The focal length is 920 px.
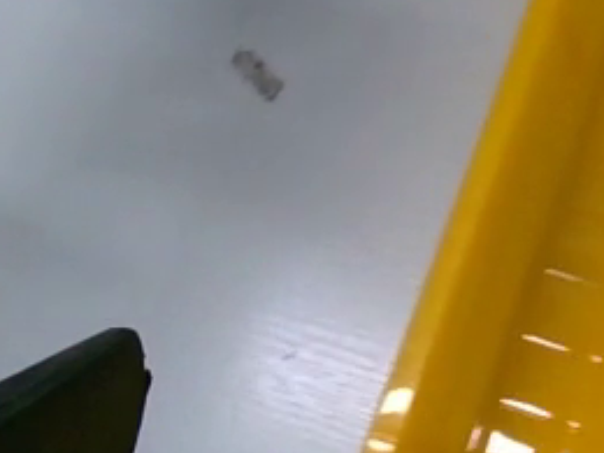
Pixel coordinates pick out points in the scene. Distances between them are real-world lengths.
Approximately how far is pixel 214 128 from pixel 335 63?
5.9 cm

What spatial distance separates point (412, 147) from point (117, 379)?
236 mm

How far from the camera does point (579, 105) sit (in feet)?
1.068

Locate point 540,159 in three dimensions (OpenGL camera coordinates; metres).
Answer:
(0.082, 0.023, -0.305)

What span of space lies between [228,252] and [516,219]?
0.128 m

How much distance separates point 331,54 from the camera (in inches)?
15.26

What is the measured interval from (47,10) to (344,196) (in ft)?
0.604

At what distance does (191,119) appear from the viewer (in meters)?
0.403

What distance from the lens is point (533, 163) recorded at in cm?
30.0

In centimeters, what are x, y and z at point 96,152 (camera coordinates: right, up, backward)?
(-8.8, 3.2, -41.6)

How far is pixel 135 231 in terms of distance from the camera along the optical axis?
15.62 inches

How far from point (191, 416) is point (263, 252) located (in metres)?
0.070

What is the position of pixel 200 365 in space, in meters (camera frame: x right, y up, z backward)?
(-0.039, -0.055, -0.367)

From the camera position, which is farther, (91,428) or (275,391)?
(275,391)

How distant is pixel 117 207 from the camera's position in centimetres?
40.3

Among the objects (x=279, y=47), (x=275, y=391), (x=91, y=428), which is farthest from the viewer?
(x=279, y=47)

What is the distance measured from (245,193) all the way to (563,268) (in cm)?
13.5

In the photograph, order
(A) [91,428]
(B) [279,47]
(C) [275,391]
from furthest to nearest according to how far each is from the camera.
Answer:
(B) [279,47] > (C) [275,391] > (A) [91,428]

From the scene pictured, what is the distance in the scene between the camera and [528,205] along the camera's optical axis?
1.009 ft

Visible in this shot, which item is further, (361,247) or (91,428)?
(361,247)

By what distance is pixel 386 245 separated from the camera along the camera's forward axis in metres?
0.353

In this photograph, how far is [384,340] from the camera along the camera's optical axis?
0.342 meters
